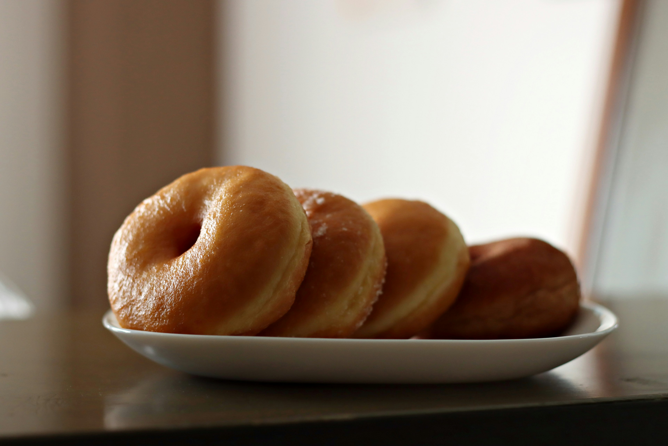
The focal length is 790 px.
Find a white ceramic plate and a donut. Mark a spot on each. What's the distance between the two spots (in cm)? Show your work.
White ceramic plate: at (367, 356), depth ≈ 33.0 cm
Donut: at (209, 254), depth ≈ 34.9 cm
Difference across the image ≈ 8.1 cm
Depth difference = 34.9 - 33.0 = 1.9 cm
Straight-line distance = sqrt(difference across the image^2 + depth difference^2) = sqrt(8.1^2 + 1.9^2) = 8.3 cm
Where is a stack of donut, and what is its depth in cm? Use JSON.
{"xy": [325, 266], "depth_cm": 37.2}
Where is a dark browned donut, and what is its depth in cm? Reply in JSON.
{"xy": [512, 293], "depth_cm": 41.3}
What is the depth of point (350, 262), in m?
0.371
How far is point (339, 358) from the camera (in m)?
0.331
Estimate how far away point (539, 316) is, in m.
0.413
